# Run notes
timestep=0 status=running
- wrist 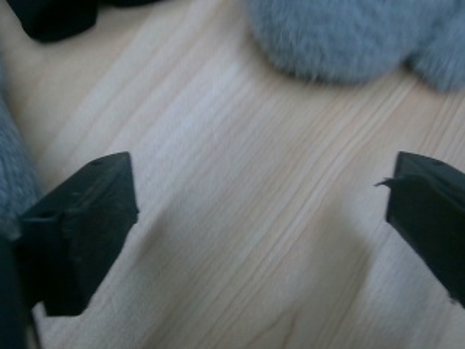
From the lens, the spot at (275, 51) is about thirteen centimetres away.
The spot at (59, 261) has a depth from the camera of six centimetres.
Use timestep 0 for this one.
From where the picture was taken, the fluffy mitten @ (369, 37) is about twelve centimetres away.
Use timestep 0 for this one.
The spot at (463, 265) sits seven centimetres from the camera.
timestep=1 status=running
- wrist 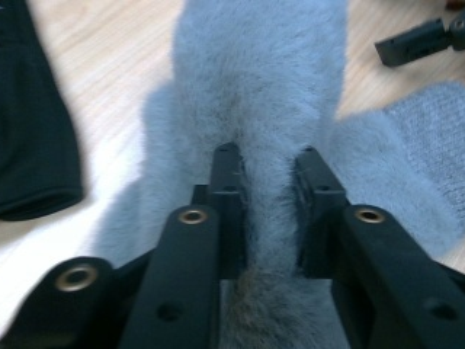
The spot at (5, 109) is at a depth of eighteen centimetres.
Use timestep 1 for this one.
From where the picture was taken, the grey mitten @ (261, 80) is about eleven centimetres away.
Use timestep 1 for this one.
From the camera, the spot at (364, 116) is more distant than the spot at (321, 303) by eleven centimetres.
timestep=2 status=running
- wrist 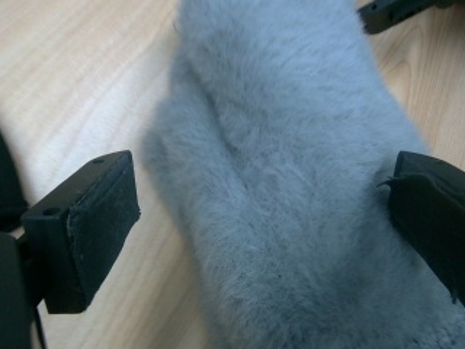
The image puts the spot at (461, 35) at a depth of twenty-four centimetres.
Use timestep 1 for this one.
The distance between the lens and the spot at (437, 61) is twenty-three centimetres.
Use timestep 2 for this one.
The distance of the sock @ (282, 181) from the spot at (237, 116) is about three centimetres.
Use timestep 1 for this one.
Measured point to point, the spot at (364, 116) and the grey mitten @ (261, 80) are eleven centimetres apart.
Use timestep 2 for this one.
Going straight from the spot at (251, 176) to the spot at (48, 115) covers eleven centimetres.
